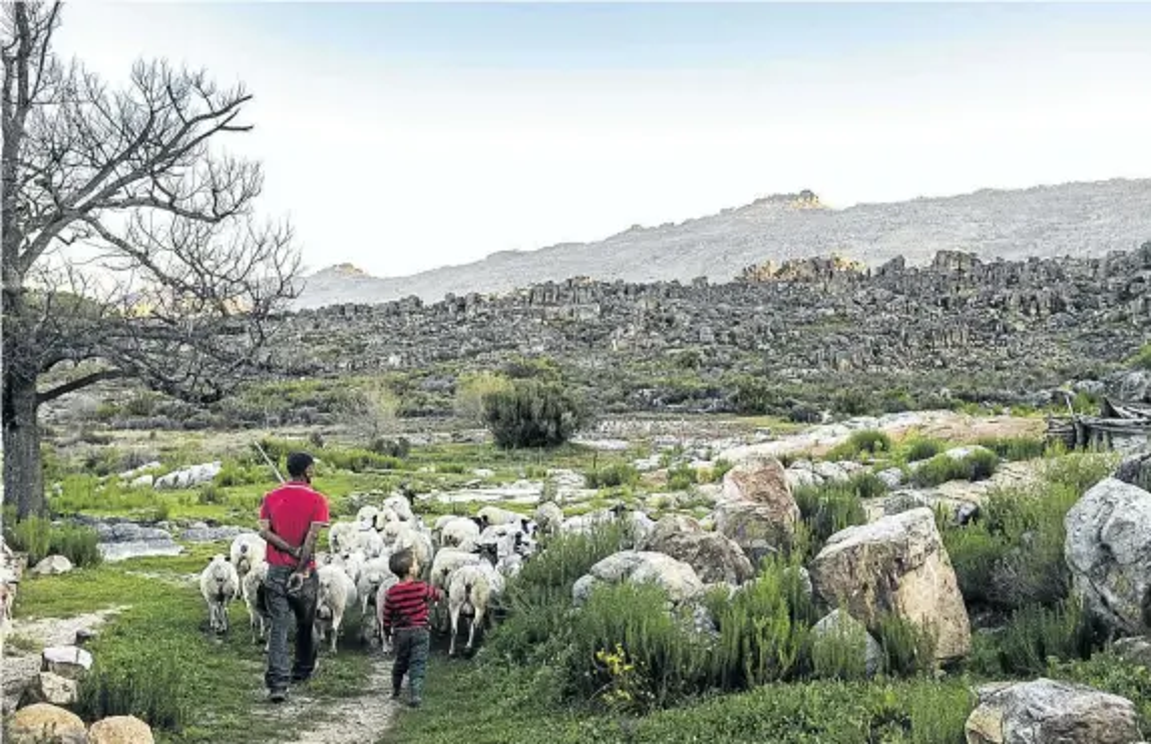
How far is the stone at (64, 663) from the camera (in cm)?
753.1
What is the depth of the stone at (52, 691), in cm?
694.1
